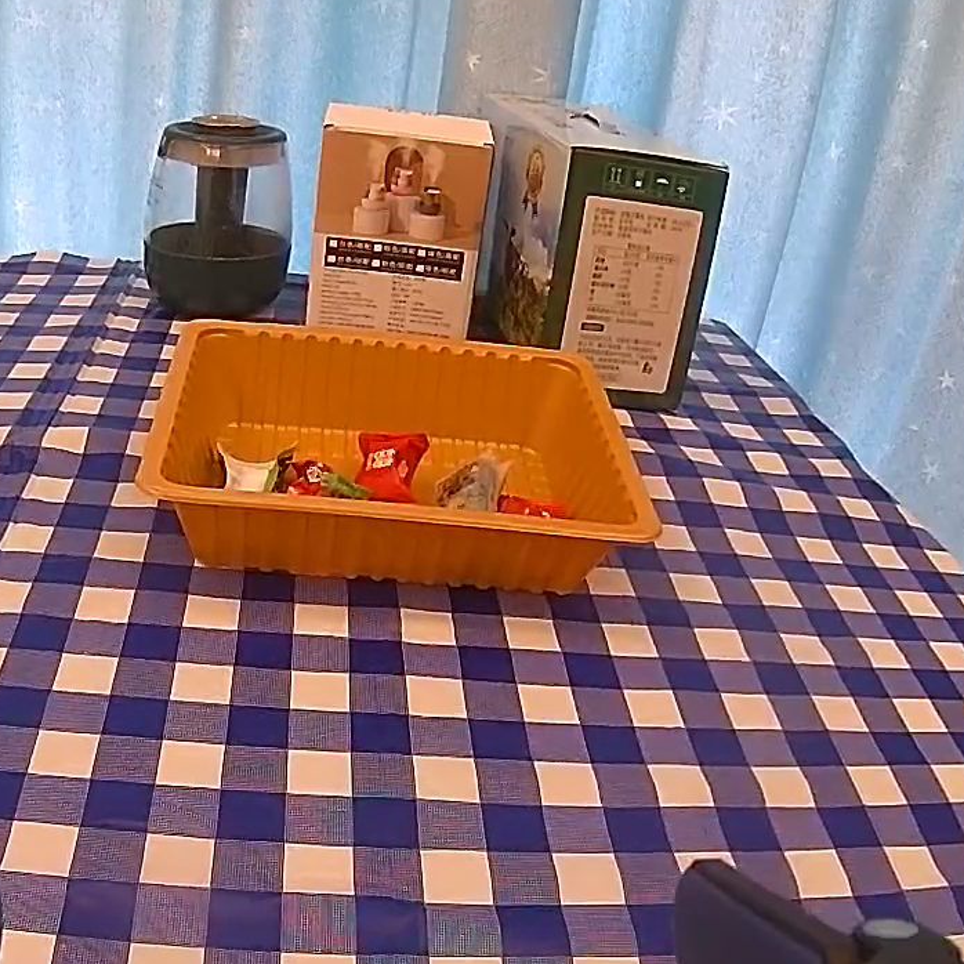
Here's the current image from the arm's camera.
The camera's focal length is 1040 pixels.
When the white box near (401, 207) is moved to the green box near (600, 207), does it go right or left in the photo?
Right
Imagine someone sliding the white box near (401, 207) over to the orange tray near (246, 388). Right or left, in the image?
Left
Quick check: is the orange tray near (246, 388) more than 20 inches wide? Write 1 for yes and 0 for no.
0
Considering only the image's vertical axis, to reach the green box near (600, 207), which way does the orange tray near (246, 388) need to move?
Up
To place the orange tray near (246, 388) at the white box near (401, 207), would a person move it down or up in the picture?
Up
